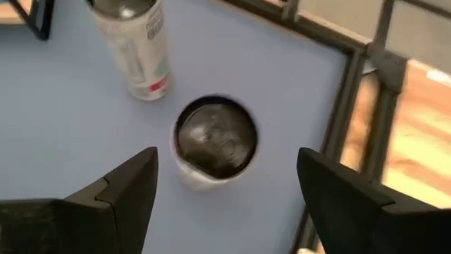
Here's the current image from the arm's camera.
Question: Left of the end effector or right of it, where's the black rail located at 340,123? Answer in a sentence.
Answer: For the black rail located at 340,123, it's right.

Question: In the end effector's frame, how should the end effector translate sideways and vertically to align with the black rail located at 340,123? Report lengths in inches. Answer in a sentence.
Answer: The gripper should go 5.7 inches right and 2.2 inches down.

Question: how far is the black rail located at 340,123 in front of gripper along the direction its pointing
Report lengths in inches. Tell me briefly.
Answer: Estimated 6.9 inches.

